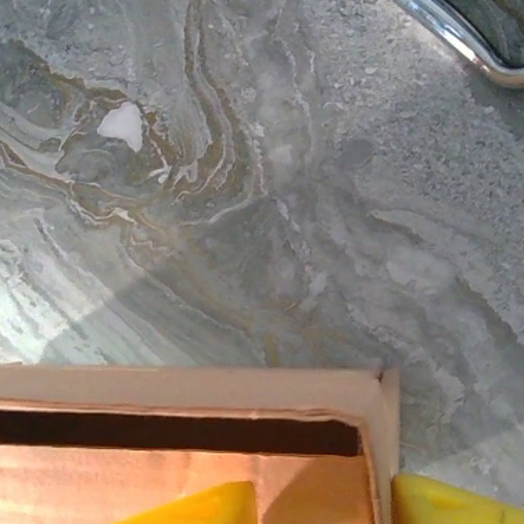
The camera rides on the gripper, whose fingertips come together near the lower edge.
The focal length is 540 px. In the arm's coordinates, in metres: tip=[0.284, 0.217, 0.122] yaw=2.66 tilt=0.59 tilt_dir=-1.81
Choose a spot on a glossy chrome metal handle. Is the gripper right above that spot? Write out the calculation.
Glossy chrome metal handle: pixel (419, 0)
Spot straight below the gripper: (370, 433)
Gap right in the picture ≈ 0.024 m
Gap up in the picture ≈ 0.156 m
Picture right, in the arm's axes = (cos(yaw), sin(yaw)) = (cos(2.66), sin(2.66)) = (-0.886, 0.463)
Picture up, in the arm's axes = (-sin(yaw), cos(yaw)) = (-0.463, -0.886)
Move = gap right × picture right + gap up × picture up = 0.024 × (-0.886, 0.463) + 0.156 × (-0.463, -0.886) = (-0.093, -0.127) m
Target = tip + move = (0.284, 0.217) + (-0.093, -0.127) = (0.191, 0.090) m
Distance to move = √((-0.093)² + (-0.127)²) = 0.157 m
Lined up (within 0.02 m)? 0.157 ≥ 0.02, so no
